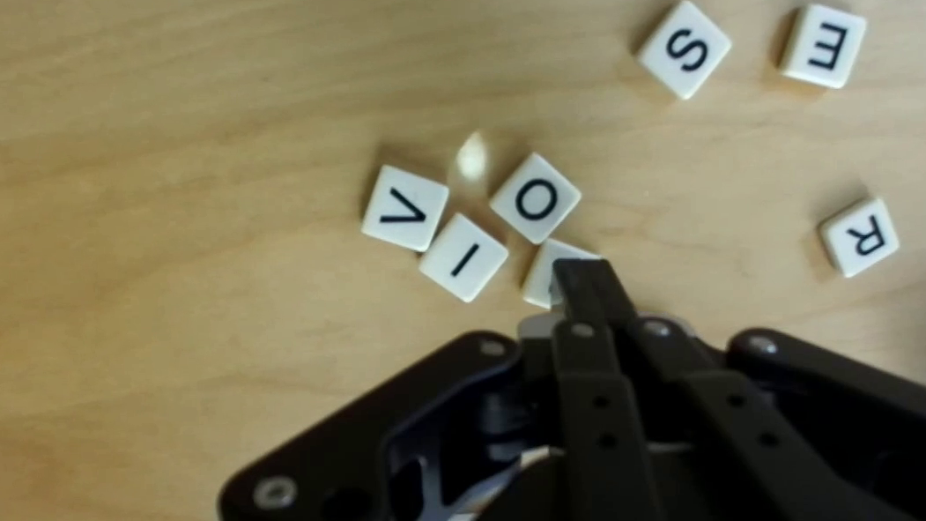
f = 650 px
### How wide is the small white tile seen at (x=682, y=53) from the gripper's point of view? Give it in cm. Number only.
1.9

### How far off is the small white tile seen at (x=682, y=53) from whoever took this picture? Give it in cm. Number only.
16.6

